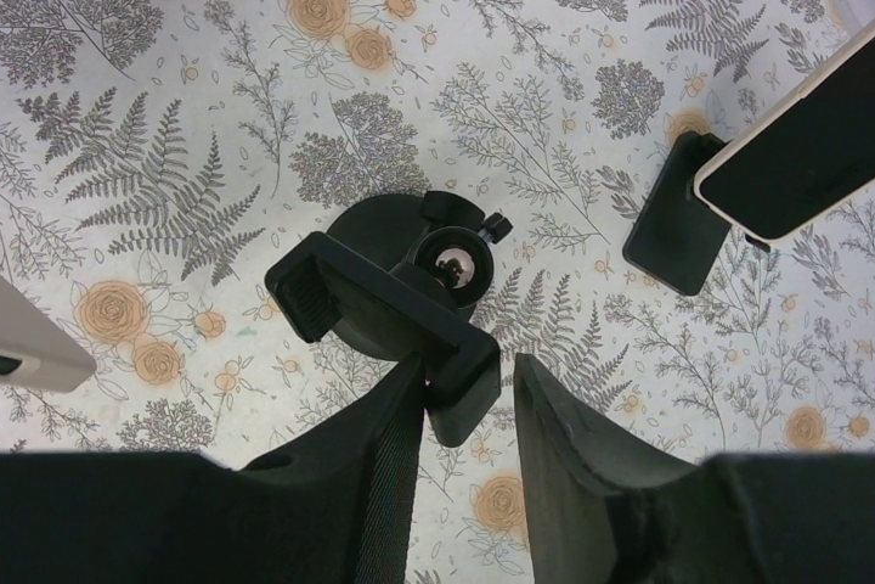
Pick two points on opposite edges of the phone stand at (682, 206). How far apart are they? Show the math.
Real span ≈ 7.0 cm
Endpoints: (651, 191), (729, 230)
Apparent span = sqrt((729 - 651)^2 + (230 - 191)^2) = 87 px
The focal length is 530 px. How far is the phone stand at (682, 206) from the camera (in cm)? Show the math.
Depth = focal length * real span / apparent span = 530 * 7.0 / 87 = 42.6 cm
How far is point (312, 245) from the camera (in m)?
0.16
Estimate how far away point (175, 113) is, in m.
0.33
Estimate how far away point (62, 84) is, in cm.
32.0
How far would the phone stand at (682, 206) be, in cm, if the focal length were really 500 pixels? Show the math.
Depth = focal length * real span / apparent span = 500 * 7.0 / 87 = 40.2 cm
